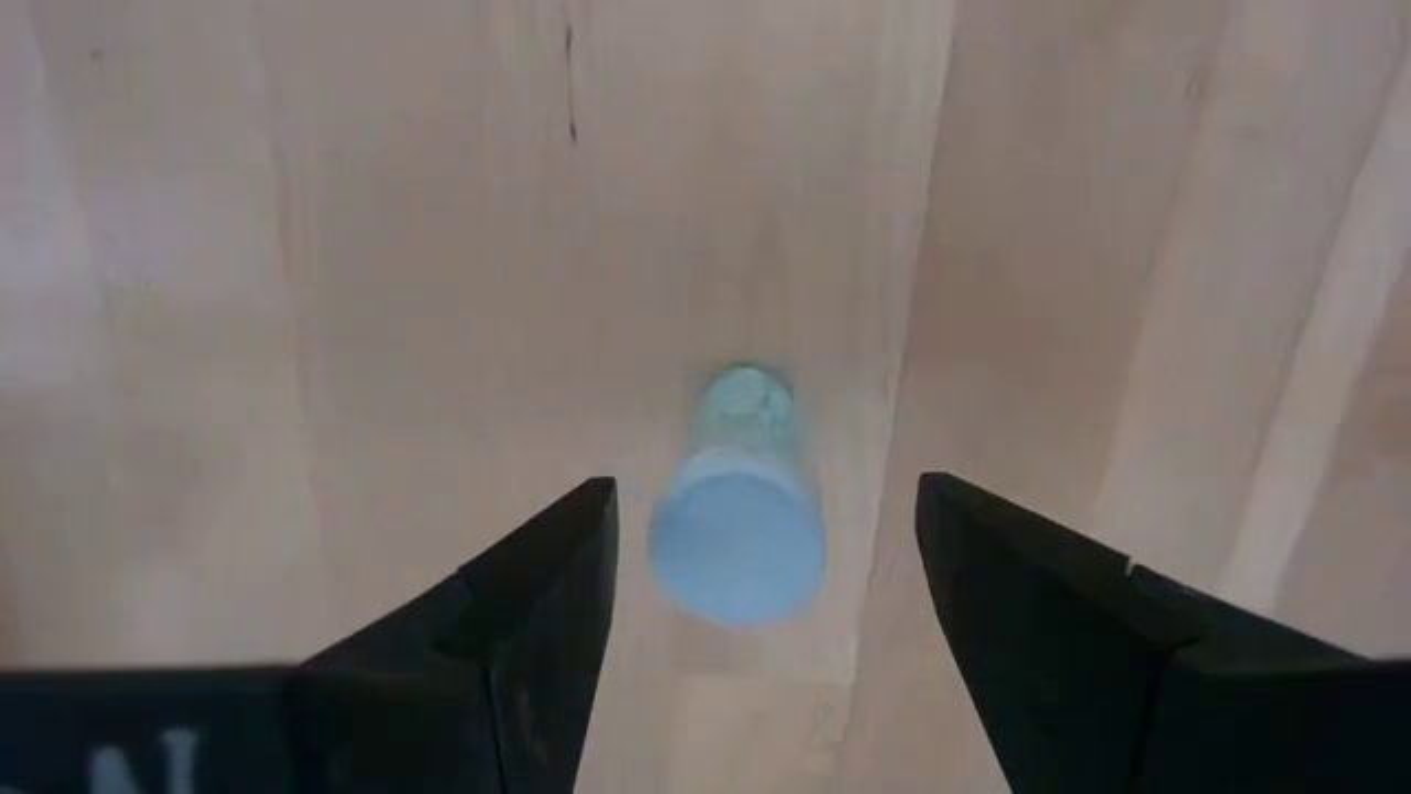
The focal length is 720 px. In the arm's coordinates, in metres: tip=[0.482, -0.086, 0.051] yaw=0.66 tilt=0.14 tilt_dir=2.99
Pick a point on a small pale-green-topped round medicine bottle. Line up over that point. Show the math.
Small pale-green-topped round medicine bottle: at (739, 512)
Spot straight below the gripper: (770, 514)
Offset right in the picture ≈ -0.004 m
Offset up in the picture ≈ 0.003 m
Picture right, in the arm's axes = (cos(yaw), sin(yaw)) = (cos(0.66), sin(0.66)) = (0.790, 0.613)
Picture up, in the arm's axes = (-sin(yaw), cos(yaw)) = (-0.613, 0.790)
Move = offset right · picture right + offset up · picture up = -0.004 · (0.790, 0.613) + 0.003 · (-0.613, 0.790) = (-0.005, 0.000) m
Target = tip + move = (0.482, -0.086) + (-0.005, 0.000) = (0.477, -0.086) m
Length of the move = √((-0.005)² + 0.000²) = 0.005 m
Lined up already (within 0.02 m)? 0.005 < 0.02, so yes
